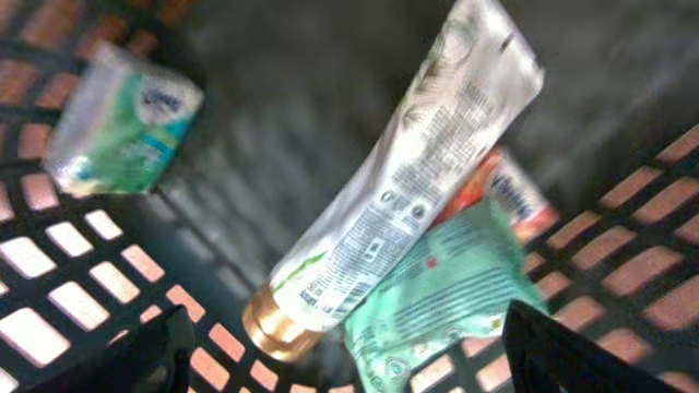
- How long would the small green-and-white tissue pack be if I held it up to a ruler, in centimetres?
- 7.9 cm
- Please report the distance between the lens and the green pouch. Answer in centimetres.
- 17.3 cm
